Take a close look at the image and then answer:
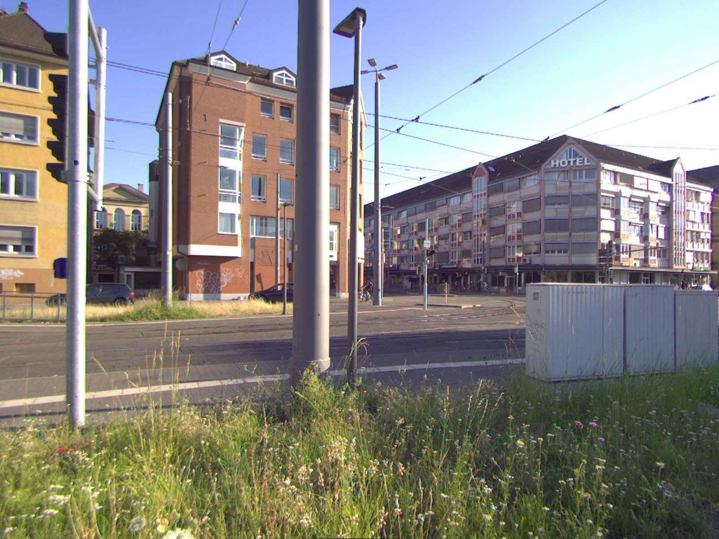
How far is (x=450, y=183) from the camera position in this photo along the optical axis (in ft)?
259

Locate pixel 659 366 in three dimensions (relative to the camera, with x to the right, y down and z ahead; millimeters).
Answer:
(3764, 1174, 5548)

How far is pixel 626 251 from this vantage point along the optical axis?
6044cm

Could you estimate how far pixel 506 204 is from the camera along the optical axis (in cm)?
6410

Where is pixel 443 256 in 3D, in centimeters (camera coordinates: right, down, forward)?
(1470, -224, 7784)

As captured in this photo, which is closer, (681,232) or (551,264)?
(551,264)

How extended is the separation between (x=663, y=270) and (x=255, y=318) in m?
69.5

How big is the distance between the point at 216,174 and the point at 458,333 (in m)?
27.2

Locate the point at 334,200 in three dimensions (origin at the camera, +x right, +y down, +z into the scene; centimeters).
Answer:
(-227, -597, 3989)

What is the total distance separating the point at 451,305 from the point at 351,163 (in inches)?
728

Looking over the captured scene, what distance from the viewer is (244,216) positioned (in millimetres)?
35421

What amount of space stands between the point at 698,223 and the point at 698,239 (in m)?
2.41

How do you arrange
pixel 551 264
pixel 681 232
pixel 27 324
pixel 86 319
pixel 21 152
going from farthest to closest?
pixel 681 232 → pixel 551 264 → pixel 21 152 → pixel 86 319 → pixel 27 324

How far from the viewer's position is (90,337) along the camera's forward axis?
10.2 metres

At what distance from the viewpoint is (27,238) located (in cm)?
2733

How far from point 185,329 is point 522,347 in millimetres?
9643

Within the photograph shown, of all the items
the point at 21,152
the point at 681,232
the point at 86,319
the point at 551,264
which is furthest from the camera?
the point at 681,232

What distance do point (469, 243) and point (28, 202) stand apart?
57.8 meters

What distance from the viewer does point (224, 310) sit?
1845cm

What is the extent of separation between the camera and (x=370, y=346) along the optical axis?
911cm

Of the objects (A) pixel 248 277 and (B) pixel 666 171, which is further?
(B) pixel 666 171

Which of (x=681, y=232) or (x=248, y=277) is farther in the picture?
(x=681, y=232)

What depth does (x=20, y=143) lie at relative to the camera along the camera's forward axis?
2708 cm
